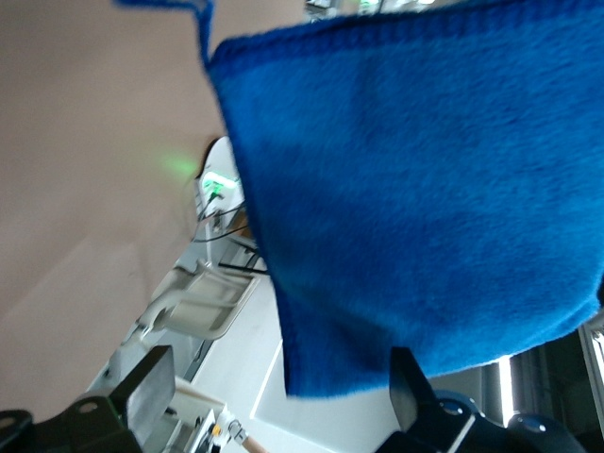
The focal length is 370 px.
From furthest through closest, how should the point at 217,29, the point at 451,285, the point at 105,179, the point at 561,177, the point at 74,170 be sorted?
the point at 217,29, the point at 105,179, the point at 74,170, the point at 451,285, the point at 561,177

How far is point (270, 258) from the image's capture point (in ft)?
0.493

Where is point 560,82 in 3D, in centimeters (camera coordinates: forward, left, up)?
(10.8, -7.6, 4.4)

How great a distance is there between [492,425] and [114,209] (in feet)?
2.160

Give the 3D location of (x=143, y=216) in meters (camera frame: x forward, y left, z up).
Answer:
(0.729, 0.322, 0.028)

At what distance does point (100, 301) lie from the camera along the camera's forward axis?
684mm

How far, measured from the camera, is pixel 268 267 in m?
0.153

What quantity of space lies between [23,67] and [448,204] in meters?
0.476

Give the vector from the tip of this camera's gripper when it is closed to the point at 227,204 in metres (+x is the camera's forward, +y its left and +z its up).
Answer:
(0.820, 0.197, 0.133)

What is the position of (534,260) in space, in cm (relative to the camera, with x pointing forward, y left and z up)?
(14.2, -9.0, -1.2)

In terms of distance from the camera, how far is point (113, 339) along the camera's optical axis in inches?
30.55

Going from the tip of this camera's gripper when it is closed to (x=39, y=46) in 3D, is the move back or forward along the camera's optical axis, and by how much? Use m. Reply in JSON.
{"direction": "forward", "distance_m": 0.240}

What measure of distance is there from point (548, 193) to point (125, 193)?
2.164 ft

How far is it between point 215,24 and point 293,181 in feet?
2.447

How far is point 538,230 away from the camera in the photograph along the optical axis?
0.445 feet

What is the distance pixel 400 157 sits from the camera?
126 mm

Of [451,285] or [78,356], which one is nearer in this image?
[451,285]

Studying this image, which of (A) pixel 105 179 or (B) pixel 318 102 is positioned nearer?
(B) pixel 318 102

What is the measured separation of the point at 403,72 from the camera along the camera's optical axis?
11.4 cm

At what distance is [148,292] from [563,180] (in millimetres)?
881

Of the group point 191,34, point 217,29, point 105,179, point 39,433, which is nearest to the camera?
point 39,433

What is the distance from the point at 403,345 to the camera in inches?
5.94

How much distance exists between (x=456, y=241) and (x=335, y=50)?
8.0cm

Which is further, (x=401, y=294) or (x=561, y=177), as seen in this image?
(x=401, y=294)

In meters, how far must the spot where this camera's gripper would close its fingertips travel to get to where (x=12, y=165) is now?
0.440

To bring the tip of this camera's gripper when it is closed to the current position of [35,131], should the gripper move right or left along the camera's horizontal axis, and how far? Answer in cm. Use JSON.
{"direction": "left", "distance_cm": 31.2}

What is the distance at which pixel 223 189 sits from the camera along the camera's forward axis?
36.90 inches
